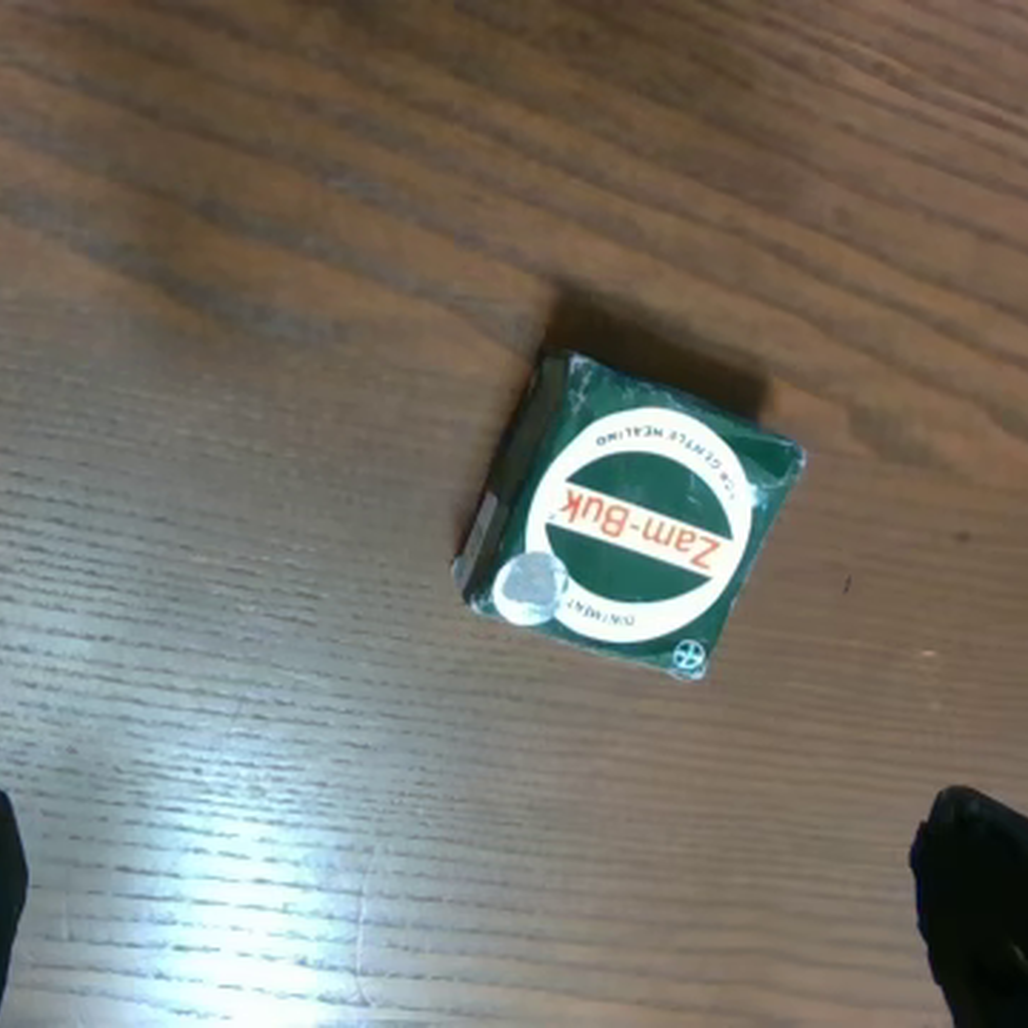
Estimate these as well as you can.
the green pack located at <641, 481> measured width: 2.6 inches.
